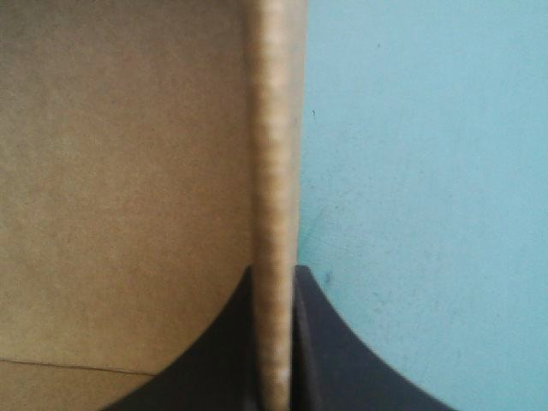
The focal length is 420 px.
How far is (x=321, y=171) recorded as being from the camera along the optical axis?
366 millimetres

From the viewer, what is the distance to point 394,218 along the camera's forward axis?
0.355m

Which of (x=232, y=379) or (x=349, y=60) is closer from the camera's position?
(x=232, y=379)

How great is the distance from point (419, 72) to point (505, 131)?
0.090 meters

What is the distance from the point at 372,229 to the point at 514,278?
0.116 m

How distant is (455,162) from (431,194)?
0.037 meters

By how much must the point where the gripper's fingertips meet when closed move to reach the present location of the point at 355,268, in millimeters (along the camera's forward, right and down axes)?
(225, 67, 36)

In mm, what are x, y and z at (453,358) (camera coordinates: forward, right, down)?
(329, 139, 133)

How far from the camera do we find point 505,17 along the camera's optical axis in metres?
0.395

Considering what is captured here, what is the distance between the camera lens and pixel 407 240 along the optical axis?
0.351m

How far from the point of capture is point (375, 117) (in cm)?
37.7

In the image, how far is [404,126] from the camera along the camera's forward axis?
1.228 ft

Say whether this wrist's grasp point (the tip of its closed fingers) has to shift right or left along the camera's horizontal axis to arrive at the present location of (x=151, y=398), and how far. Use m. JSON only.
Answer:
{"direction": "left", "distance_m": 0.019}

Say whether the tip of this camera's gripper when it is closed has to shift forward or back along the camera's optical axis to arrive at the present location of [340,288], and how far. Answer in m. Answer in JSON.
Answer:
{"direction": "forward", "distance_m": 0.221}

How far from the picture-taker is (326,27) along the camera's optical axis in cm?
39.9

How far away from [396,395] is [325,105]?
33.5cm

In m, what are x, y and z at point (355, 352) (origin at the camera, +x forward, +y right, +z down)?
(0.078, 0.015, 0.030)

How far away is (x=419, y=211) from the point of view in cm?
35.6

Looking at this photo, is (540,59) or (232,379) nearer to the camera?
(232,379)

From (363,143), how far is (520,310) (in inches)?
7.12

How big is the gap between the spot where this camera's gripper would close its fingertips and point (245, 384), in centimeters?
5.5

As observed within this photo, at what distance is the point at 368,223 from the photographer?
0.355 m

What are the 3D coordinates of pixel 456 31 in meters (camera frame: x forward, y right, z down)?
(0.394, 0.170, -0.143)

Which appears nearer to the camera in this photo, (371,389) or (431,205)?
(371,389)
